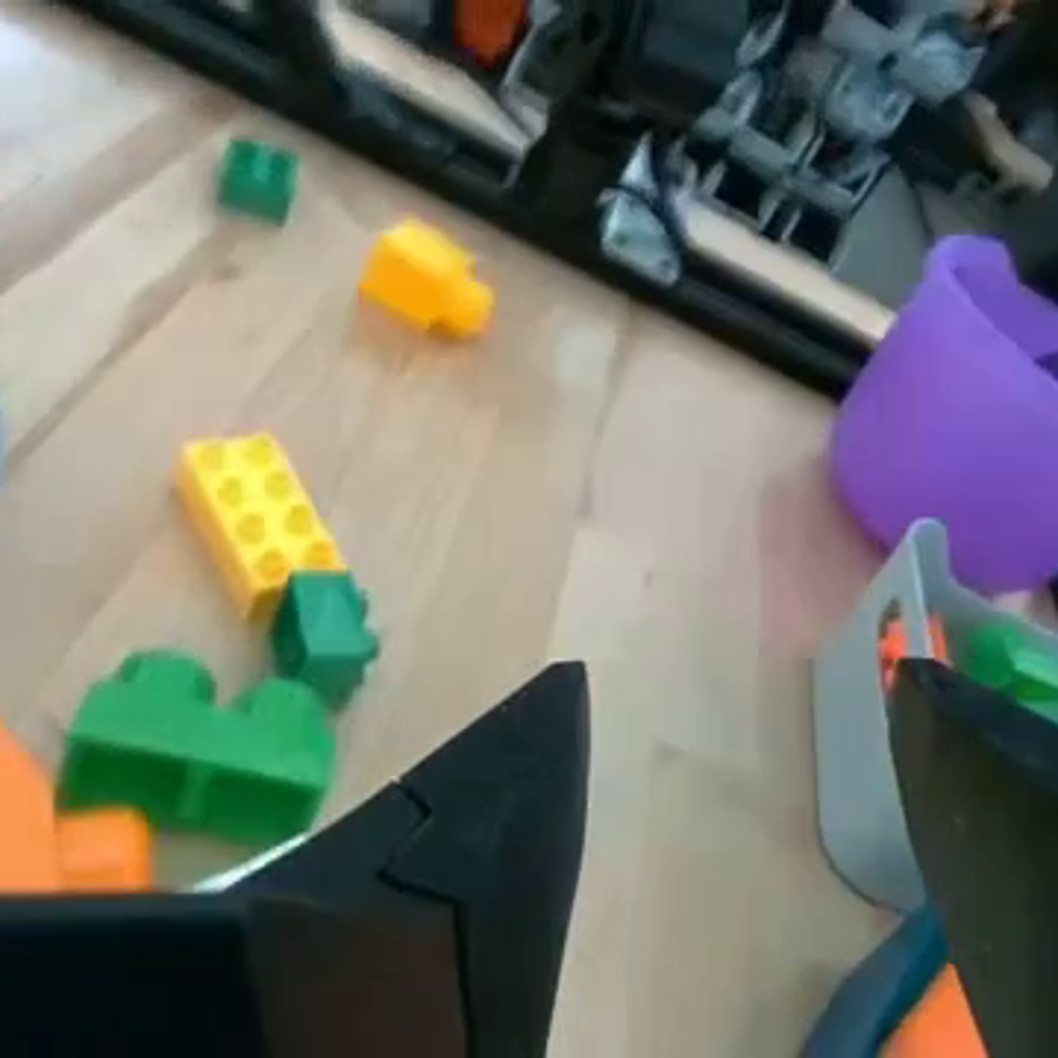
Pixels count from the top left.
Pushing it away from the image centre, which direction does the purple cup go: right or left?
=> right
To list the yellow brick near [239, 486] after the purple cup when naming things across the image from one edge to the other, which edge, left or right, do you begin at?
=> right
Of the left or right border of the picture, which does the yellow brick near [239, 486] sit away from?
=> right
